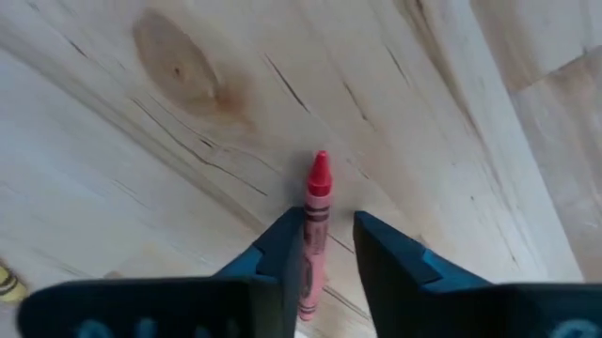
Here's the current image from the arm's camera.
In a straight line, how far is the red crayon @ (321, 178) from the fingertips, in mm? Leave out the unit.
24

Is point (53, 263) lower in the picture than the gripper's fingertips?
yes

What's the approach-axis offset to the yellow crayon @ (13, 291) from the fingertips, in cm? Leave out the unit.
1.7

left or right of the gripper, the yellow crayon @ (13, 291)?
left

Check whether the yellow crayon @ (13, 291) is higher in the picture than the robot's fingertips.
no

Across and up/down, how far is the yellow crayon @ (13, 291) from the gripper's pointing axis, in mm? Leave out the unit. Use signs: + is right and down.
-148, 48

